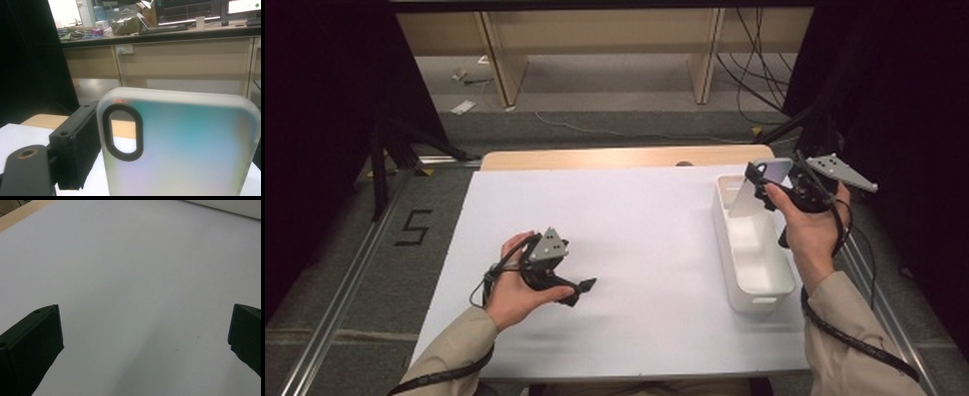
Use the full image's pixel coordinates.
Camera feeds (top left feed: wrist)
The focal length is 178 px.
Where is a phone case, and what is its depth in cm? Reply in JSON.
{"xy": [180, 142], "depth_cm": 7.5}
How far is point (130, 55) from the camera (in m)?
1.688
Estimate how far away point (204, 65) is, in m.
1.532
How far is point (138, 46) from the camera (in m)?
1.616
